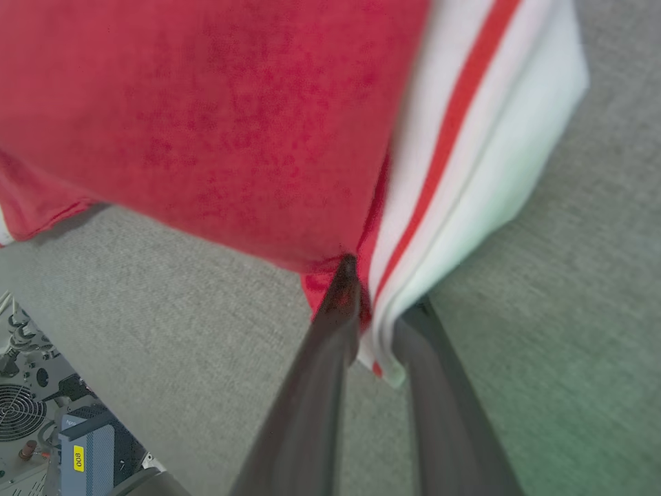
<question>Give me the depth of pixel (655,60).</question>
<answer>56 mm</answer>
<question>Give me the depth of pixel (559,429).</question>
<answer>70 mm</answer>
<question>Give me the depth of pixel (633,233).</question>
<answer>60 mm</answer>
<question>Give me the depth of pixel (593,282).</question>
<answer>64 mm</answer>
